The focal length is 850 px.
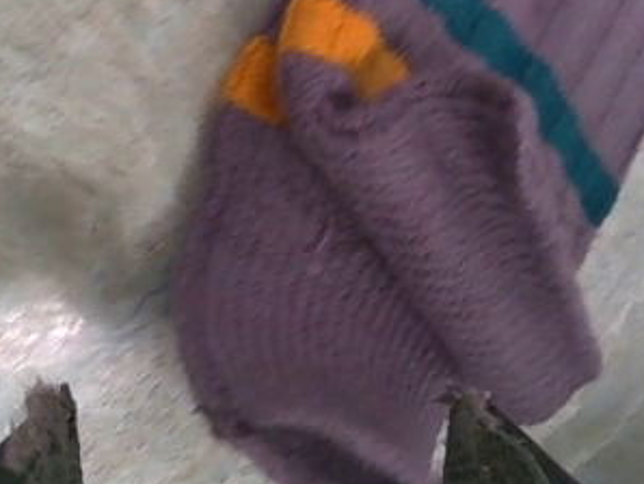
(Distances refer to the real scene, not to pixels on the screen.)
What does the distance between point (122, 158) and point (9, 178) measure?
0.051 feet

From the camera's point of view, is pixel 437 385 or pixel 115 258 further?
pixel 437 385

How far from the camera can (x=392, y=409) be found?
0.441 feet

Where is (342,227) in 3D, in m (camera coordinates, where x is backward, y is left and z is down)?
(-0.126, -0.003, -0.002)

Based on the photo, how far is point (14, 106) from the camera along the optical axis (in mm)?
99

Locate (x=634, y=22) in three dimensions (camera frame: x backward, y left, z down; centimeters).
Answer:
(-16.4, -6.0, -4.2)

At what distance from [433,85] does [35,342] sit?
2.52 inches

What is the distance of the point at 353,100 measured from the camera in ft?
0.377

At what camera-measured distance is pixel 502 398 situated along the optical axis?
0.149 m

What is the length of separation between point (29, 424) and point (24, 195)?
0.104ft

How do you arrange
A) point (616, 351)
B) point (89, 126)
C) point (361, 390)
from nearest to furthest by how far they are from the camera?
point (89, 126) < point (361, 390) < point (616, 351)

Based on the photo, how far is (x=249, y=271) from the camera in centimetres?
12.0

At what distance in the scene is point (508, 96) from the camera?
0.116m

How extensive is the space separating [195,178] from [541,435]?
11.9 cm

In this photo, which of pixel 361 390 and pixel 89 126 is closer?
pixel 89 126

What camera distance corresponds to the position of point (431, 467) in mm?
141

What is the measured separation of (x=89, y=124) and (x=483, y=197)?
5.8cm

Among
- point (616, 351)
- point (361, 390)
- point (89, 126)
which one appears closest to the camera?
point (89, 126)

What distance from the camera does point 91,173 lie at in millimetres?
109

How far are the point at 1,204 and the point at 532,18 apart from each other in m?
0.093

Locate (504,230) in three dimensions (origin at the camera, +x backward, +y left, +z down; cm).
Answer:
(-13.2, -2.8, -0.2)

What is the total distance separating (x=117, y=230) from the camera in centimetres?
11.4
